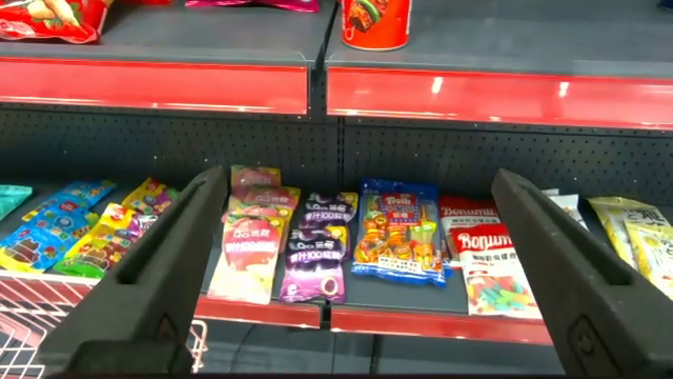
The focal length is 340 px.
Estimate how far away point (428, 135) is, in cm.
67.4
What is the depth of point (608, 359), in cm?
7.5
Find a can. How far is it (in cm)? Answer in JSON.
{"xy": [374, 19], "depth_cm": 29.4}
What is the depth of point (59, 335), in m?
0.064
